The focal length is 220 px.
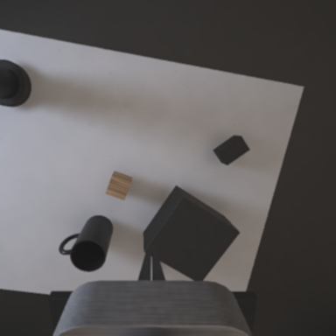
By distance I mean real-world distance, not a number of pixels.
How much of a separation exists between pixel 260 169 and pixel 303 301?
1525 mm

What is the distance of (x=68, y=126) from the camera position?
17.82 inches

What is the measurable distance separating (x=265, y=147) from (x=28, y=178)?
546 mm

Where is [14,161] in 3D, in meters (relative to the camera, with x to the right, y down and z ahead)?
(-0.343, -0.015, 0.451)

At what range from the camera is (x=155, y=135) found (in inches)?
18.96

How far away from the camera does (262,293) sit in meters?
1.50

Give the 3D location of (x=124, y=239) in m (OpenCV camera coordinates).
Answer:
(-0.107, 0.174, 0.519)

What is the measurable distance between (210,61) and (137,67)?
33.85 inches

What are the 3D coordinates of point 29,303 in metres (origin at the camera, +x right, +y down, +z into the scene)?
(-0.894, 0.876, 1.309)

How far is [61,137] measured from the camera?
1.493ft

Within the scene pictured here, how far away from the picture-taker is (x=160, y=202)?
1.684 ft

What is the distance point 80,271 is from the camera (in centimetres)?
52.0

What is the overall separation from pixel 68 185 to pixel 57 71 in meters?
0.24

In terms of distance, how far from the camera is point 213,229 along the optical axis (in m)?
0.45

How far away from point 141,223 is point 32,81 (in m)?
0.39

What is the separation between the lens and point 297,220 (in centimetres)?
143.0

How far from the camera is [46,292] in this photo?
520 millimetres
